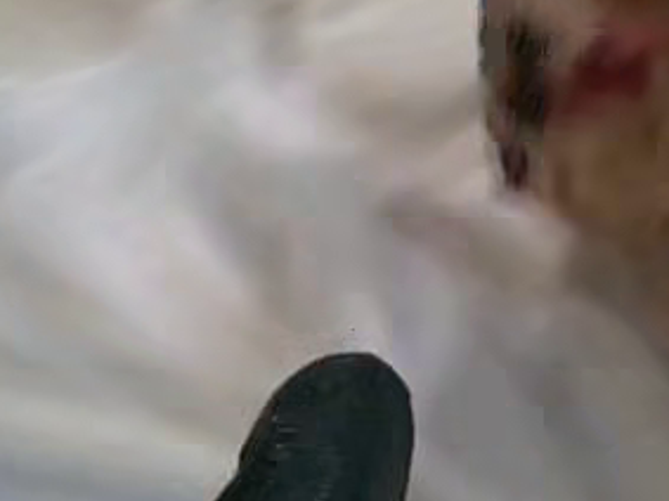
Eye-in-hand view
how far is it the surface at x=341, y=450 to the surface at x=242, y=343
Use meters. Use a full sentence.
The actual distance between the surface at x=341, y=450 and the surface at x=242, y=343 is close to 0.211 meters.
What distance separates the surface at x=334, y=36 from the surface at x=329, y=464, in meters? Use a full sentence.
The distance from the surface at x=334, y=36 to the surface at x=329, y=464 is 0.346 meters.
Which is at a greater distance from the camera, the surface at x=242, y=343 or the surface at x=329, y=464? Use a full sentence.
Between the surface at x=242, y=343 and the surface at x=329, y=464, the object deeper in the scene is the surface at x=242, y=343.
